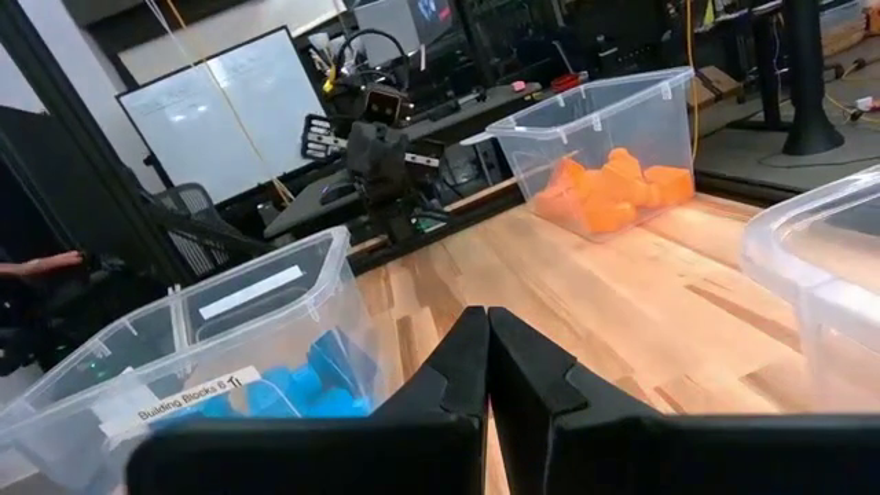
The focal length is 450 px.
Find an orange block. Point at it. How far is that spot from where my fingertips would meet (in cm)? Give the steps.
Where the fingertips would meet: pixel (491, 324), depth ≈ 10.9 cm
Orange block: pixel (670, 178), depth ≈ 53.1 cm
Ahead = object depth - fingertip depth = 53.1 - 10.9 = 42.2 cm
Right of the fingertips ≈ 25.4 cm
Down from the fingertips ≈ -10.2 cm
Total distance = √(ahead² + right² + down²) = √(42.2² + 25.4² + (-10.2)²) = 50.3 cm
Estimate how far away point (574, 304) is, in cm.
44.1
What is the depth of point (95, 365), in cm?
37.7
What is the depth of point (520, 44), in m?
3.971
